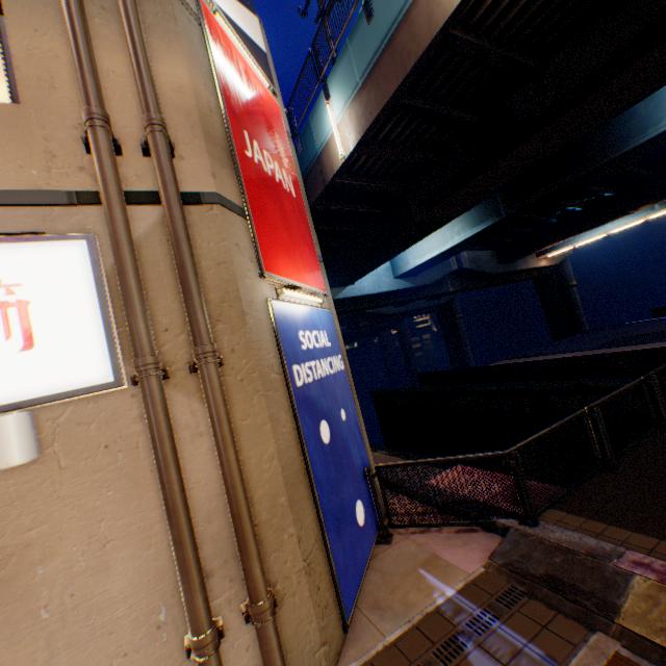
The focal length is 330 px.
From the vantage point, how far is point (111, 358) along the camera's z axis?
314cm

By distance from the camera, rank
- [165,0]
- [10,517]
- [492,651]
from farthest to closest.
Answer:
[165,0], [492,651], [10,517]

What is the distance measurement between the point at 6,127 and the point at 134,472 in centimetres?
365

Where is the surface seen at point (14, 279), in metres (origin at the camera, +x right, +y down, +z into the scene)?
(-2.81, -0.47, 2.93)

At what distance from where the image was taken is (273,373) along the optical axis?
4.26 m

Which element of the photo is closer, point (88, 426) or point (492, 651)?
point (88, 426)

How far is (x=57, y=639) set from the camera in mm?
2822

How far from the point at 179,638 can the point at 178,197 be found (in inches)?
173

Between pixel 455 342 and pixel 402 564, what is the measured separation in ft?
146

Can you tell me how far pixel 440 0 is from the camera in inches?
257

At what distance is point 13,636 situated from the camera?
2.71 meters

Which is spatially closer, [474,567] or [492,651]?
[492,651]

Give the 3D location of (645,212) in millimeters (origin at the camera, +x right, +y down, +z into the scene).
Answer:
(22068, -8482, 23500)

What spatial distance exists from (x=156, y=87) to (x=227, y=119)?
48.7 inches

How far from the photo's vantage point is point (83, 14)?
348cm

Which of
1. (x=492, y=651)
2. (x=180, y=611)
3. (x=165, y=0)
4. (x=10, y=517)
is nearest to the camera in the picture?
(x=10, y=517)

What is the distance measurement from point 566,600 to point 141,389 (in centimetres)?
533

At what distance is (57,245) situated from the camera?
3117 mm

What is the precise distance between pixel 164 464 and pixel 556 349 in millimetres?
27748

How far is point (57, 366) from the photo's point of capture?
2.96 meters

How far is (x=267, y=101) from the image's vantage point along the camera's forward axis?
22.0 feet

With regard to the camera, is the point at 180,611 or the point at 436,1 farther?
the point at 436,1

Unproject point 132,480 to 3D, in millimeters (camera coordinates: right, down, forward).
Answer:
(-1949, 1433, 3240)
